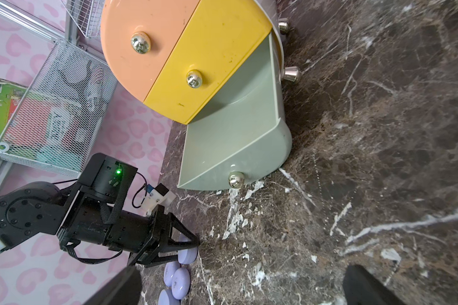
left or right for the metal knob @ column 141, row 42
left

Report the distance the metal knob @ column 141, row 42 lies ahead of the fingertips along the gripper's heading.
about 21.3cm

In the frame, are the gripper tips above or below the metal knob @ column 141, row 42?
below

